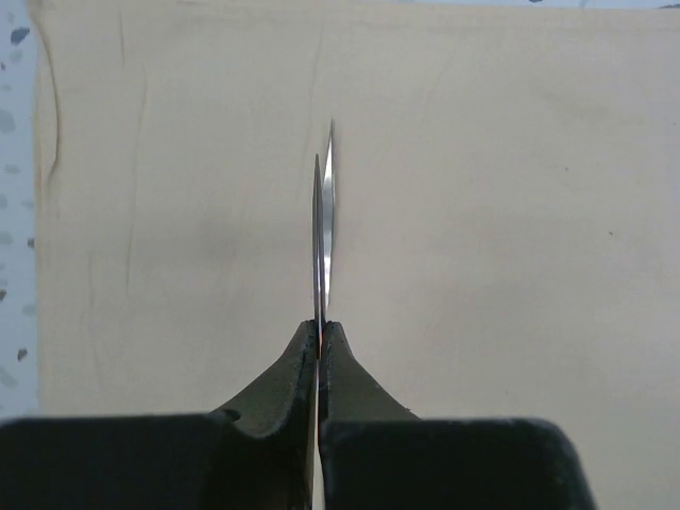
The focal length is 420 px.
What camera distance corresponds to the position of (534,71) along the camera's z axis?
11.08 inches

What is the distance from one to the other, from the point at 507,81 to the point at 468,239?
0.11 m

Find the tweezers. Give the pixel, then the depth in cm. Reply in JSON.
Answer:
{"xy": [324, 214], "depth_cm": 29.3}

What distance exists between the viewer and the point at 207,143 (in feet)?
0.96

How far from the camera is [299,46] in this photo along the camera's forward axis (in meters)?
0.29

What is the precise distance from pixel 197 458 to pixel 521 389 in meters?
0.31

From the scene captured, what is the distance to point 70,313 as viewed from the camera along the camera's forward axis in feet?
1.00

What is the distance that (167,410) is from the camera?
1.013 feet

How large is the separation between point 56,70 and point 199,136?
114 millimetres

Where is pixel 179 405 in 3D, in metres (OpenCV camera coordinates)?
(-0.126, 0.110, 0.308)

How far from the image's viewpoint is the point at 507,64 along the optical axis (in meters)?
0.28

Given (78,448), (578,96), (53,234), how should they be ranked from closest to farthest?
(78,448)
(578,96)
(53,234)

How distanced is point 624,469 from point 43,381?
0.44 metres

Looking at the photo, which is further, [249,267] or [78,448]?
[249,267]

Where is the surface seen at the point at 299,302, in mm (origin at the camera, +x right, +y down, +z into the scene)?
(-34, 32, 299)

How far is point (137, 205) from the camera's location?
0.30 metres

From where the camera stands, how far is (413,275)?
0.29 m
